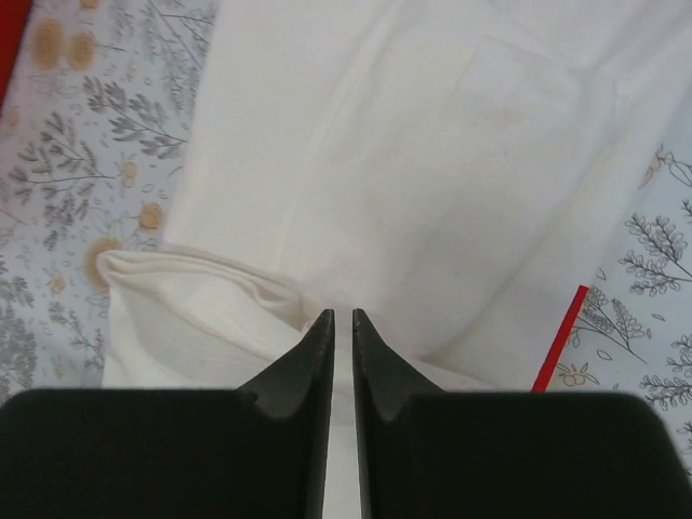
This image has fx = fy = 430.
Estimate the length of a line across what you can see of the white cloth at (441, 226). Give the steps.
Actual size ≈ 24.2 cm
Opposite edges: (198, 102), (573, 294)
Size in pixels = √((573 − 198)² + (294 − 102)²) = 421 px
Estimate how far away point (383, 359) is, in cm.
10.0
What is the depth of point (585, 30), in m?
0.189
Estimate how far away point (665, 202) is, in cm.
18.0
